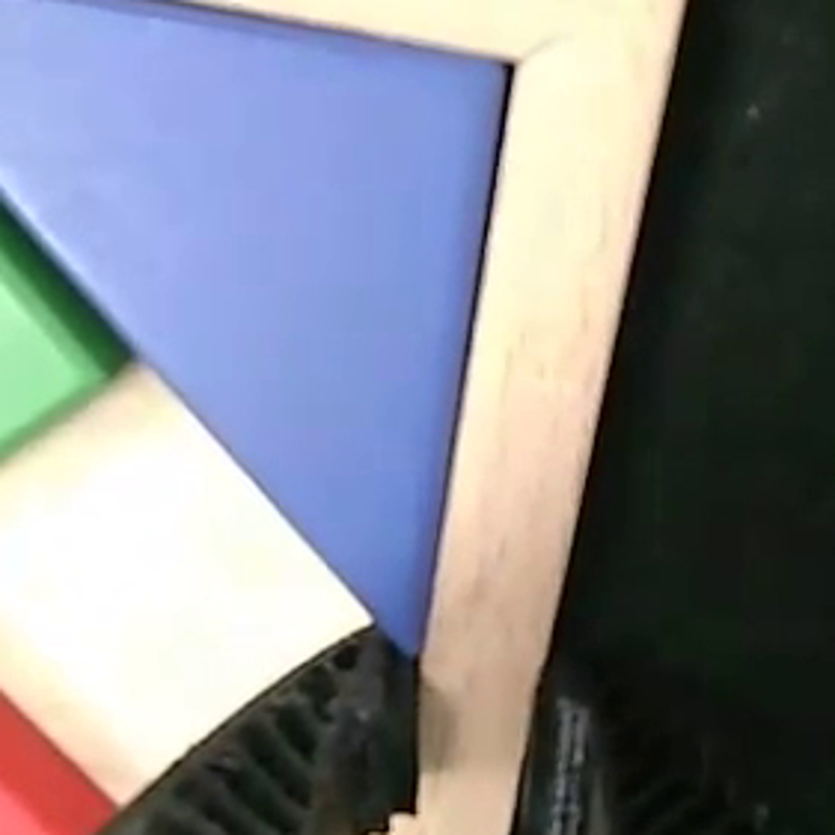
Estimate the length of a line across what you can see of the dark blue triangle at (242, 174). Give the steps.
Actual size ≈ 3.1 cm
Edge pixels: (96, 304), (391, 42)
Apparent size = sqrt((391 - 96)^2 + (304 - 42)^2) = 395 px
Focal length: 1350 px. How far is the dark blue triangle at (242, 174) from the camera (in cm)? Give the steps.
Depth = focal length * actual size / apparent size = 1350 * 3.1 / 395 = 10.6 cm
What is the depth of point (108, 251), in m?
0.102
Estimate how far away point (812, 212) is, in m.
0.097
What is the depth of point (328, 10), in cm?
9.3
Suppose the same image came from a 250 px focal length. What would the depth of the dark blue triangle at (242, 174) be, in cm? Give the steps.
Depth = focal length * actual size / apparent size = 250 * 3.1 / 395 = 2.0 cm
